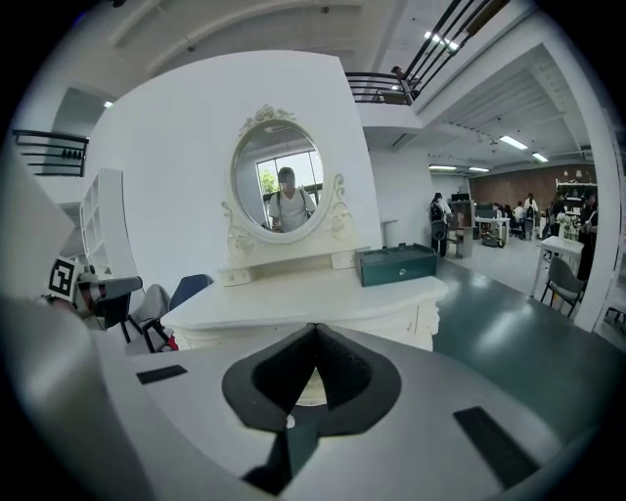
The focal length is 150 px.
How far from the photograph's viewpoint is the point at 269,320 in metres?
0.36

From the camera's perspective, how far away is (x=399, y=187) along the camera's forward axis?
3.24 metres

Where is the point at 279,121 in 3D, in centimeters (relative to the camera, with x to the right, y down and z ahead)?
(-17.7, -63.7, 57.6)

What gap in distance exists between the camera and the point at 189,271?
0.80m

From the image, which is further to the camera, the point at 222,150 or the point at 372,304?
the point at 222,150

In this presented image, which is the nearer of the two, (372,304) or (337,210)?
(372,304)

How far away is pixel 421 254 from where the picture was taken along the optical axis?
396 mm

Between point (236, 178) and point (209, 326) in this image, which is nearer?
point (209, 326)

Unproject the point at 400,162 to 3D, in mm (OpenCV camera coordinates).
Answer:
(2167, -2248, 3108)

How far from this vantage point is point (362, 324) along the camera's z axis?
33.9 cm

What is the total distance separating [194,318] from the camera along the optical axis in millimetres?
385

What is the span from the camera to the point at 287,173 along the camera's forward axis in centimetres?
67.4

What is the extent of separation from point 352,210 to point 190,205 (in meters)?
0.92

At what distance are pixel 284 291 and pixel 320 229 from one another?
1.118ft

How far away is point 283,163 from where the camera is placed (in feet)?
2.17

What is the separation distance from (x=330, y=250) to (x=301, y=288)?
0.20 meters

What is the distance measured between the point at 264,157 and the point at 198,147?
43.8 cm

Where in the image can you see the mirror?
(278, 191)
